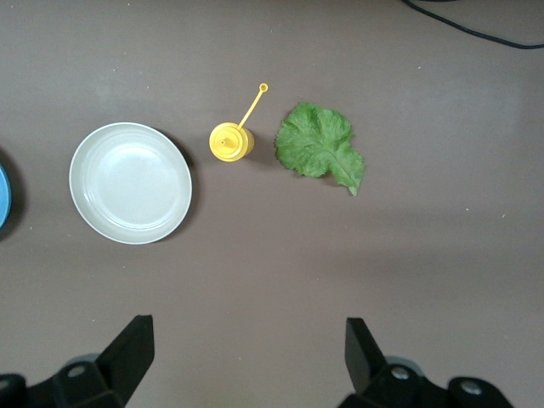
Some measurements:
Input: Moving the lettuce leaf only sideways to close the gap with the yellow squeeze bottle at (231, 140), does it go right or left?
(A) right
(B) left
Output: B
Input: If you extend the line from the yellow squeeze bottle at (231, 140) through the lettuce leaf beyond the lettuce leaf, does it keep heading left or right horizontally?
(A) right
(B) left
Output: A
